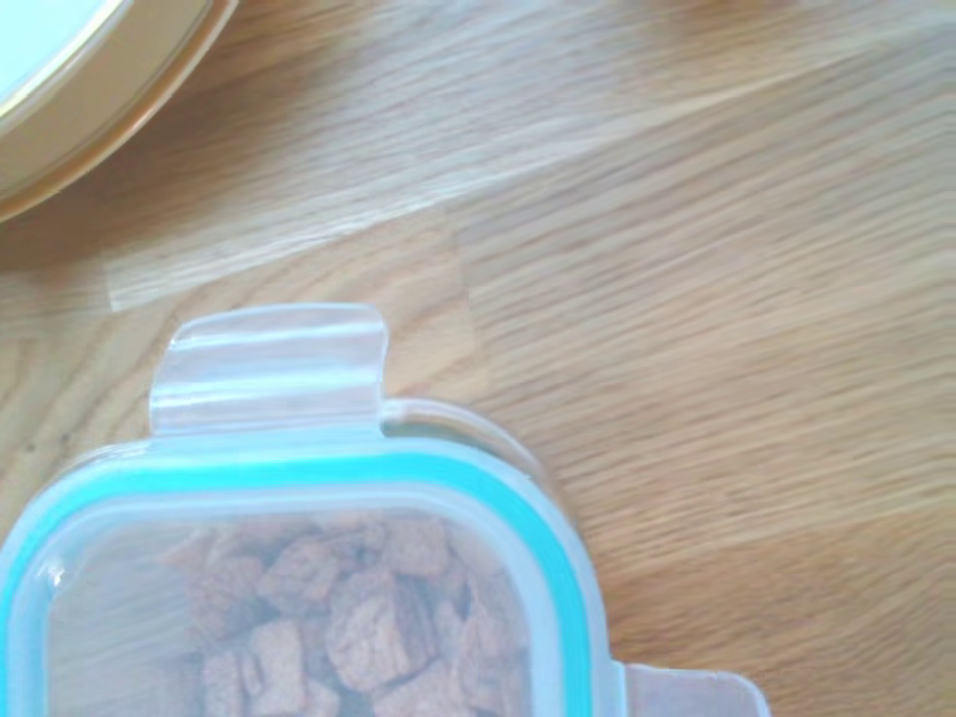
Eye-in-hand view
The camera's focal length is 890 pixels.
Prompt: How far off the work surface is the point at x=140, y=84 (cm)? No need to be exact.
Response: 3 cm

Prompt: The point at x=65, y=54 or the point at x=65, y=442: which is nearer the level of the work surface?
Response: the point at x=65, y=442

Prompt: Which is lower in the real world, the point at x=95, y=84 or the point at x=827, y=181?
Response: the point at x=827, y=181

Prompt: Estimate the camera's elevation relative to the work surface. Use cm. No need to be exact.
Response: 22 cm

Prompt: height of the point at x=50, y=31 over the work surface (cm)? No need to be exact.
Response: 5 cm

